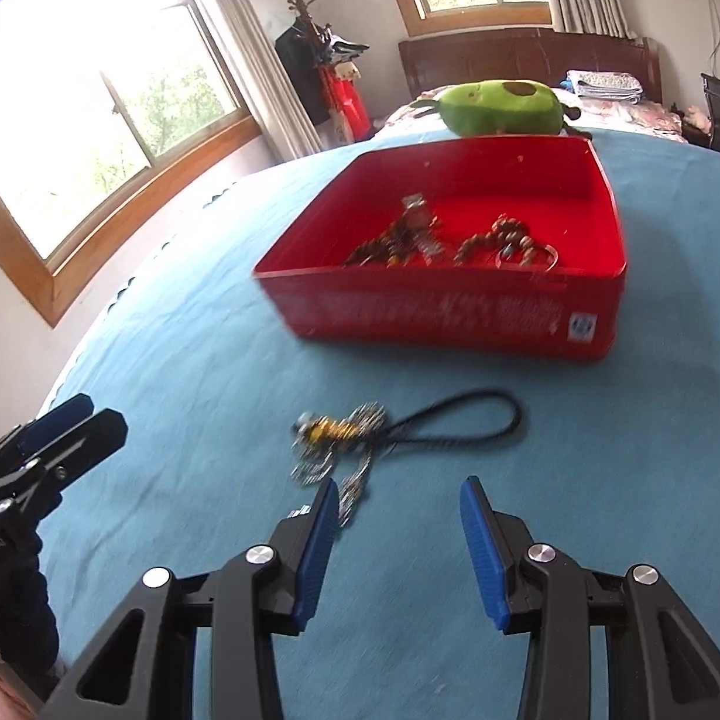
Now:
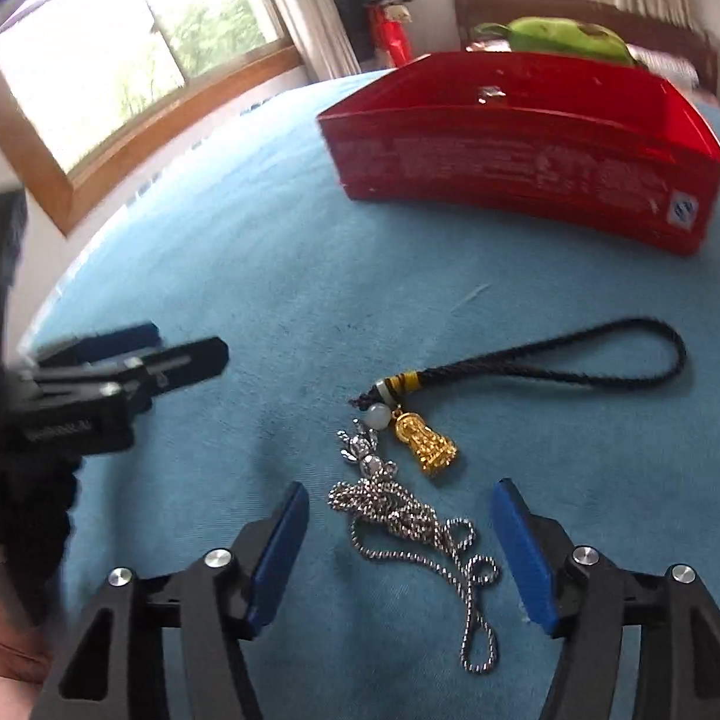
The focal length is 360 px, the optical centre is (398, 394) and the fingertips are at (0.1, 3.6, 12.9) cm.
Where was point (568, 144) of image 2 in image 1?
[465, 289]
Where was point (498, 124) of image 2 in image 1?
[401, 281]
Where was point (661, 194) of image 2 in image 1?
[558, 317]
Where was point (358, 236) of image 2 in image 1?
[302, 385]
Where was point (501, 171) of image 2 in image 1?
[412, 316]
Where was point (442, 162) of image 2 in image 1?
[362, 312]
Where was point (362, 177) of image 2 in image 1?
[301, 322]
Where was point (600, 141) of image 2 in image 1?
[493, 284]
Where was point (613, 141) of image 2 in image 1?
[505, 282]
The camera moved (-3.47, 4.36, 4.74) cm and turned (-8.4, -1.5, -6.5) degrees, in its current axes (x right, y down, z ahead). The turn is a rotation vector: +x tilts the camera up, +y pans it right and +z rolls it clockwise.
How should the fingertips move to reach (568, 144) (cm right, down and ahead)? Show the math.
Same point in image 1: (465, 289)
Lens distortion: too large to triangulate
Depth by eye ≈ 13.1 cm
Right of the camera ≈ 8.3 cm
Down from the camera ≈ -12.3 cm
Offset = (right, down, depth) − fingertips = (8.3, -12.3, 13.1) − (0.1, 3.6, 12.9) = (8.2, -15.9, 0.2) cm
If I closed now, would that point be between the fingertips? no
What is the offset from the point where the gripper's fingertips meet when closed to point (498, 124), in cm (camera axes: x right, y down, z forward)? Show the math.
Same point in image 1: (401, 281)
Lens distortion: too large to triangulate
Depth by eye ≈ 13.9 cm
Right of the camera ≈ 5.0 cm
Down from the camera ≈ -13.6 cm
Offset = (right, down, depth) − fingertips = (5.0, -13.6, 13.9) − (0.1, 3.6, 12.9) = (4.9, -17.2, 1.0) cm
If I closed now, would that point be between the fingertips? no
